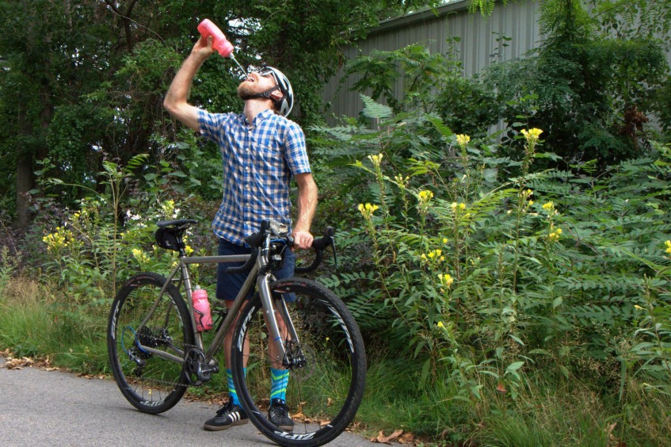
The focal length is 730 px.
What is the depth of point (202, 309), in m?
4.629
